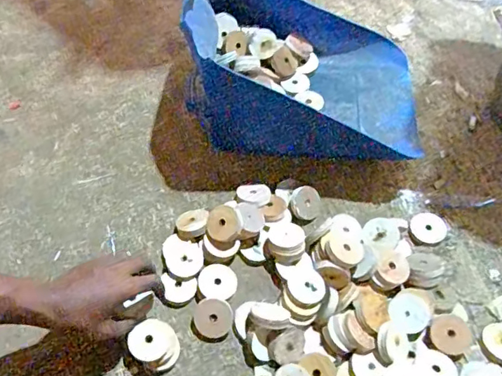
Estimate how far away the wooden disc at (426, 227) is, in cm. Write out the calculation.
Edge pixels: (408, 228), (448, 228)
Physical span ~ 6.2 cm
Span in the image = 448 - 408 = 40 px
Focal length ~ 490 px
Distance = focal length * physical span / span in the image = 490 * 6.2 / 40 = 76.0 cm
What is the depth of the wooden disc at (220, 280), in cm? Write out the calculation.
Edge pixels: (197, 282), (237, 282)
Physical span ~ 5.5 cm
Span in the image = 237 - 197 = 40 px
Distance = focal length * physical span / span in the image = 490 * 5.5 / 40 = 67.4 cm
